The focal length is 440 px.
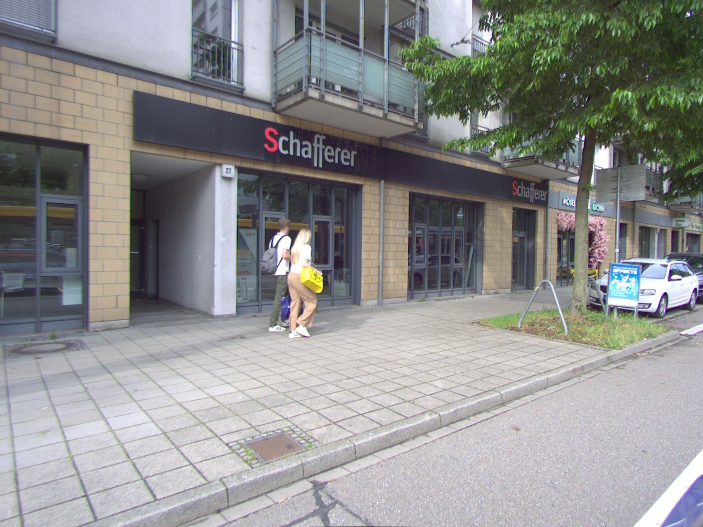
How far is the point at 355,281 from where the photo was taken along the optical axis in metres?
11.3

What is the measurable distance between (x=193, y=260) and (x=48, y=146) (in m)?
3.29

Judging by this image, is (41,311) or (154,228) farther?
(154,228)

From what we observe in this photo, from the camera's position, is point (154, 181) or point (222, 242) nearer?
point (222, 242)

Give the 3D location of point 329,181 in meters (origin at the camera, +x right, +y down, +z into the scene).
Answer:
(-0.52, -1.93, 10.69)

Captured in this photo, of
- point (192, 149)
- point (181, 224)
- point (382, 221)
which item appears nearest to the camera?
point (192, 149)

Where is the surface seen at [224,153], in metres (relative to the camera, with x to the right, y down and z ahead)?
(-2.46, -2.06, 8.54)

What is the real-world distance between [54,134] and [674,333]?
11446mm

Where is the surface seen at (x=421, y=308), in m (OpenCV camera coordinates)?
(1.73, 1.06, 10.64)

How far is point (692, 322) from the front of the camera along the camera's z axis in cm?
1020

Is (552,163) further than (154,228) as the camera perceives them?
Yes

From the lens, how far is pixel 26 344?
634cm

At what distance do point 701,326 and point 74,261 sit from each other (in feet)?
42.2

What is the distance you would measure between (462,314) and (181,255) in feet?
21.7

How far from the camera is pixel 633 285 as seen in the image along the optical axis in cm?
922

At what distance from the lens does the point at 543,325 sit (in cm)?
846

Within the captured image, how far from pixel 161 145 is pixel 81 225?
6.15ft

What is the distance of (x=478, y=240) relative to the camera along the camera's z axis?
47.7ft

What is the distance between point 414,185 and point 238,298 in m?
5.50

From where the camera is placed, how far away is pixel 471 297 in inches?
525

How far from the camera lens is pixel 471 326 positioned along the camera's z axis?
8313 millimetres

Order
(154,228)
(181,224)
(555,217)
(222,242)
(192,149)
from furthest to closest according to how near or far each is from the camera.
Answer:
(555,217)
(154,228)
(181,224)
(222,242)
(192,149)

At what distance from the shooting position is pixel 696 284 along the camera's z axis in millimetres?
12467
